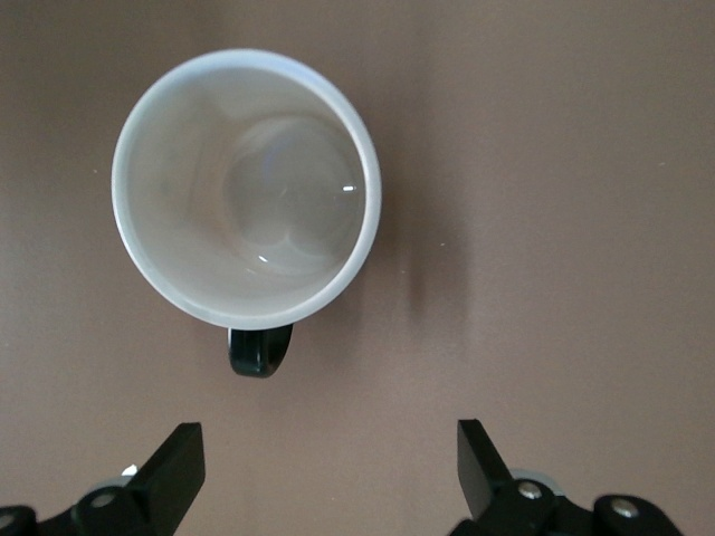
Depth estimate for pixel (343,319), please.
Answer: I'd say 238mm.
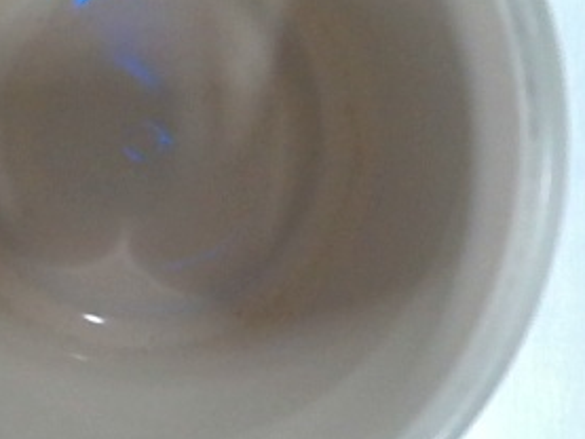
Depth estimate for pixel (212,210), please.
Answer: I'd say 158mm.
